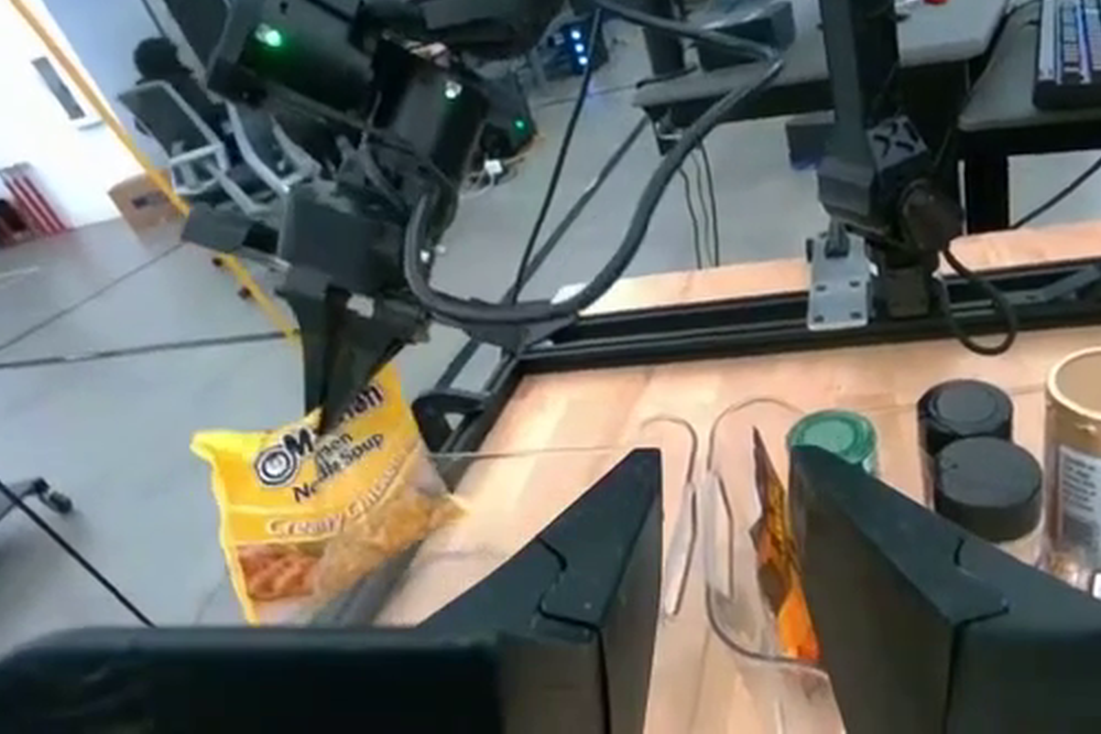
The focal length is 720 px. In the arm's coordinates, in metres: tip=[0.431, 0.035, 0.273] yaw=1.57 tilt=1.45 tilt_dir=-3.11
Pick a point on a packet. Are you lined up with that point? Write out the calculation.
Packet: at (331, 501)
Spot straight below the gripper: below the picture
Offset right in the picture ≈ -0.230 m
Offset up in the picture ≈ 0.219 m
Picture right, in the arm's axes = (cos(yaw), sin(yaw)) = (cos(1.57), sin(1.57)) = (0.001, 1.000)
Picture up, in the arm's axes = (-sin(yaw), cos(yaw)) = (-1.000, 0.001)
Move = offset right × picture right + offset up × picture up = -0.230 × (0.001, 1.000) + 0.219 × (-1.000, 0.001) = (-0.219, -0.230) m
Target = tip + move = (0.431, 0.035) + (-0.219, -0.230) = (0.212, -0.195) m
Length of the move = √((-0.219)² + (-0.230)²) = 0.318 m
Lined up (within 0.02 m)? 0.318 ≥ 0.02, so no
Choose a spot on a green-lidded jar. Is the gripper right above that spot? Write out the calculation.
Green-lidded jar: at (835, 428)
Spot straight below the gripper: below the picture
Offset right in the picture ≈ 0.045 m
Offset up in the picture ≈ 0.210 m
Picture right, in the arm's axes = (cos(yaw), sin(yaw)) = (cos(1.57), sin(1.57)) = (0.001, 1.000)
Picture up, in the arm's axes = (-sin(yaw), cos(yaw)) = (-1.000, 0.001)
Move = offset right × picture right + offset up × picture up = 0.045 × (0.001, 1.000) + 0.210 × (-1.000, 0.001) = (-0.210, 0.045) m
Target = tip + move = (0.431, 0.035) + (-0.210, 0.045) = (0.221, 0.080) m
Length of the move = √((-0.210)² + 0.045²) = 0.215 m
Lined up (within 0.02 m)? 0.215 ≥ 0.02, so no
